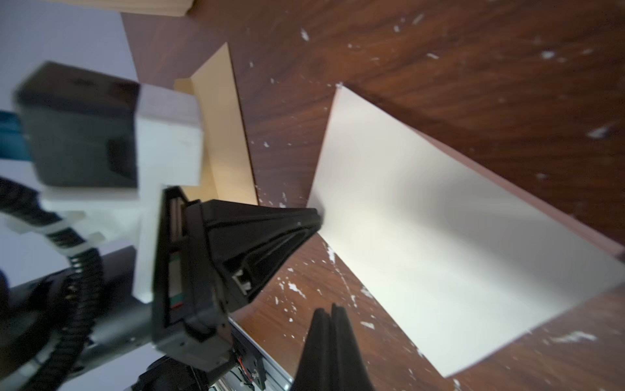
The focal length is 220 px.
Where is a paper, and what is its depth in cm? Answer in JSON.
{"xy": [467, 264], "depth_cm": 11.7}
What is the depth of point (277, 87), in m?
0.204
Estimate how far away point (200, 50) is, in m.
0.289
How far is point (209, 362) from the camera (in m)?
0.126
